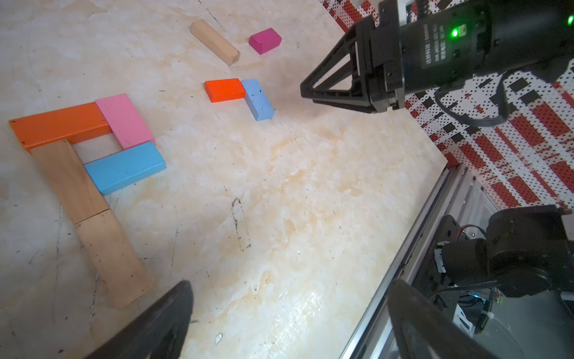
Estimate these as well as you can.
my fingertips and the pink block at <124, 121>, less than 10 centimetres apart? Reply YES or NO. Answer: NO.
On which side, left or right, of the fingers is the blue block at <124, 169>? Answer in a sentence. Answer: The blue block at <124, 169> lies to the gripper's left.
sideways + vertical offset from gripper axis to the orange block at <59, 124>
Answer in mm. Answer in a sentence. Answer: The alignment correction needed for the orange block at <59, 124> in the gripper's own frame is 213 millimetres to the left and 45 millimetres up.
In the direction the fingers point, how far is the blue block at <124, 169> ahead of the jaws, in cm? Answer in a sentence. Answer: The approach-axis offset between the TCP and the blue block at <124, 169> is 11.4 centimetres.
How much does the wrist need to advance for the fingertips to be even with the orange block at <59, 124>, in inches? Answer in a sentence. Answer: The orange block at <59, 124> lies ahead of the gripper tips, along the gripper axis, by 4.9 inches.
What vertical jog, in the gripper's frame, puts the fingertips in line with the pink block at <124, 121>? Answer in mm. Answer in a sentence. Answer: In the gripper frame, the vertical correction needed to align with the pink block at <124, 121> is 42 millimetres up.
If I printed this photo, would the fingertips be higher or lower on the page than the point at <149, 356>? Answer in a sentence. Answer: In the photo, the fingertips appear higher than the point at <149, 356>.
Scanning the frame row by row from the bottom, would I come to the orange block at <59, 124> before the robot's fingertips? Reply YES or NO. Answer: NO.
